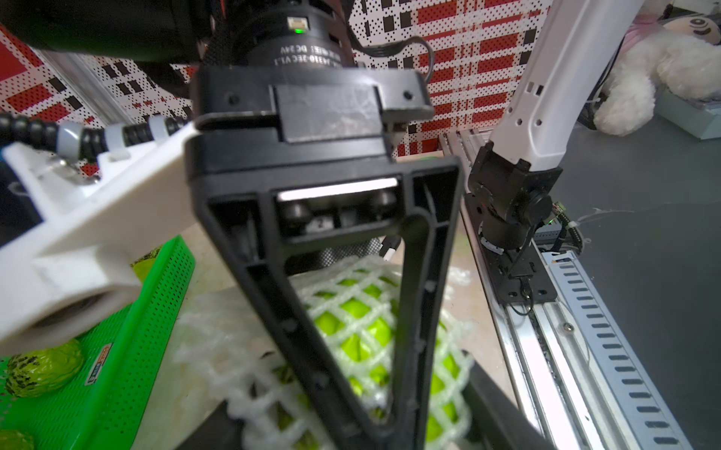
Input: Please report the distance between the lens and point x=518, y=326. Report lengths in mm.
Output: about 314 mm
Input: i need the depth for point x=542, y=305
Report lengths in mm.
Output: about 323 mm
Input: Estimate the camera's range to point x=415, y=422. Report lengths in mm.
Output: about 68 mm
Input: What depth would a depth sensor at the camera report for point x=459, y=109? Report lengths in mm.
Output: about 571 mm
